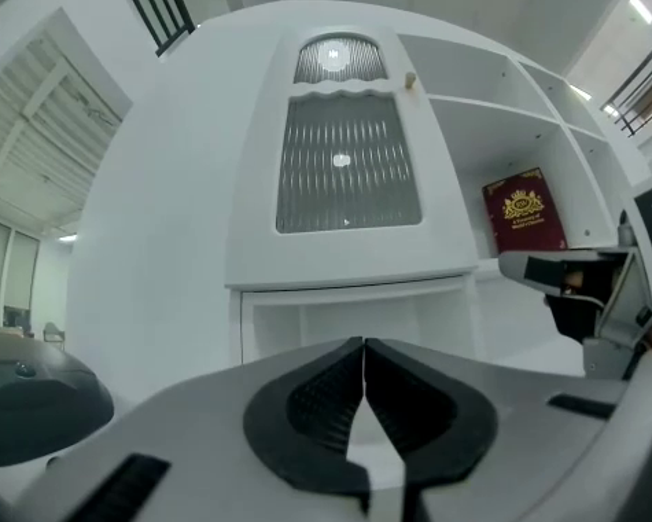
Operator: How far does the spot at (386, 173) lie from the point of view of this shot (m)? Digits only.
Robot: 0.250
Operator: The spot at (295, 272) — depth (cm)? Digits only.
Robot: 22.9
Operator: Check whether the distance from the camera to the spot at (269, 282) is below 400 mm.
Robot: yep
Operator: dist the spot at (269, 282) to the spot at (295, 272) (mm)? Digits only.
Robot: 31
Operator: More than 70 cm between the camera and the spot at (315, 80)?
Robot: nope
